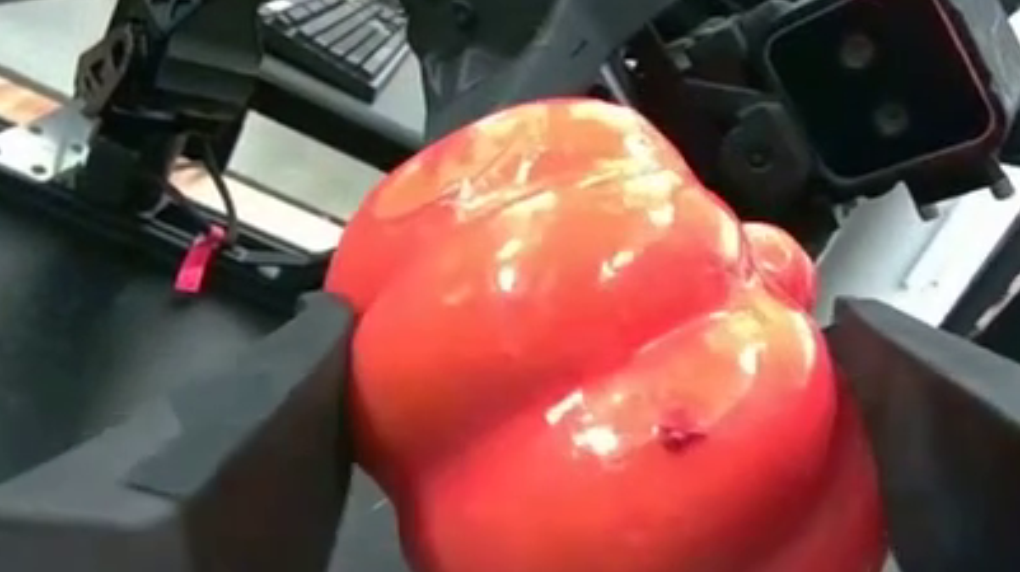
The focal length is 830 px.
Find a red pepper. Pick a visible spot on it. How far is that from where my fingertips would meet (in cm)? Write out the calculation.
Where the fingertips would meet: at (605, 332), depth ≈ 11.0 cm
Red pepper: at (609, 433), depth ≈ 8.3 cm
Ahead = object depth - fingertip depth = 8.3 - 11.0 = -2.7 cm
Right of the fingertips ≈ -0.2 cm
Down from the fingertips ≈ 0.6 cm
Total distance = sqrt(ahead^2 + right^2 + down^2) = sqrt((-2.7)^2 + (-0.2)^2 + 0.6^2) = 2.8 cm
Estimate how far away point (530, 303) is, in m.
0.086
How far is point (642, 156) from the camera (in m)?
0.104
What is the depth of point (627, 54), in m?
0.198
